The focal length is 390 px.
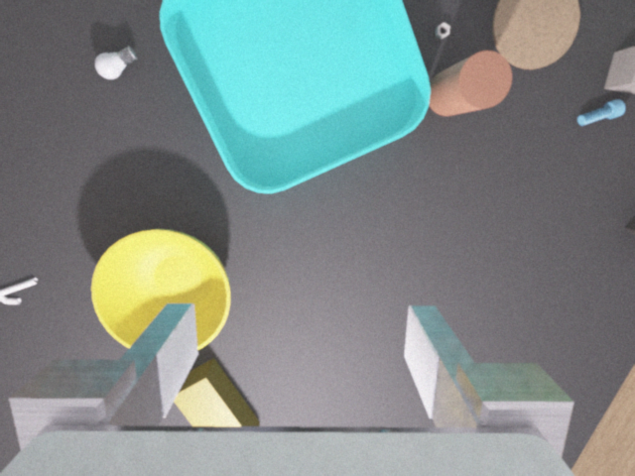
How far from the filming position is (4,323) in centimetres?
47.3

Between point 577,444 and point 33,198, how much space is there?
786mm

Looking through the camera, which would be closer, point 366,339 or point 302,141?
point 302,141

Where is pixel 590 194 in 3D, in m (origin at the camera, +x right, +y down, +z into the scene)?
(0.333, -0.053, 0.472)

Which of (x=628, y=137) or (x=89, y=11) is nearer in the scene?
(x=89, y=11)

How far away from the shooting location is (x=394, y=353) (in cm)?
50.8

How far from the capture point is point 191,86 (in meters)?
0.391

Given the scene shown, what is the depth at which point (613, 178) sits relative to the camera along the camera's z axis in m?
0.469

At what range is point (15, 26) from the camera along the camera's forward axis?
1.312ft

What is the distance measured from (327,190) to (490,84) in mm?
197

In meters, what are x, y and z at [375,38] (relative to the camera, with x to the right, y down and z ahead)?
(0.062, -0.215, 0.417)

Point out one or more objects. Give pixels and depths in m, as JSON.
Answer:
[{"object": "nut", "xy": [445, 28], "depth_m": 0.417}, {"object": "cylinder", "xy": [470, 84], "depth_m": 0.350}, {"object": "block", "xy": [212, 399], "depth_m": 0.460}, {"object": "bolt", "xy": [603, 112], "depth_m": 0.436}, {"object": "coaster", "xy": [535, 30], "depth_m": 0.422}, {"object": "bowl", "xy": [159, 282], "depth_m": 0.466}]

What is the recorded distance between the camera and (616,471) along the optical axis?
1.649 meters

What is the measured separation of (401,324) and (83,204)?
40.9 centimetres

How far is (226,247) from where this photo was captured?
0.465 metres

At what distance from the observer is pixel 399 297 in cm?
49.0

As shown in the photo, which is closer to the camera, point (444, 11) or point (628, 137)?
point (444, 11)

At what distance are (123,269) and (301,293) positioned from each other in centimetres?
20.7
